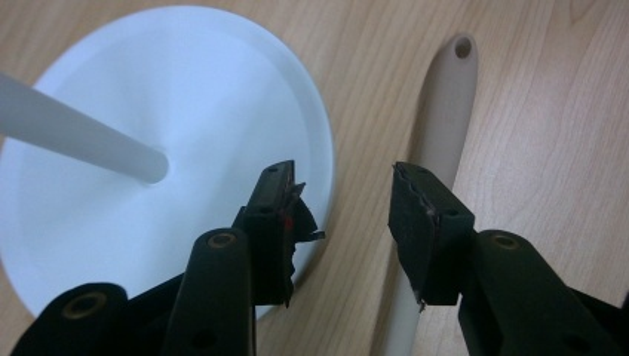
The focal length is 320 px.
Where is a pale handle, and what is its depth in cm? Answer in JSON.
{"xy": [40, 122], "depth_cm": 11.3}
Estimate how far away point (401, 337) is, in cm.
16.4
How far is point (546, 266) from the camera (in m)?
0.063
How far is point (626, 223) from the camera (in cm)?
16.0
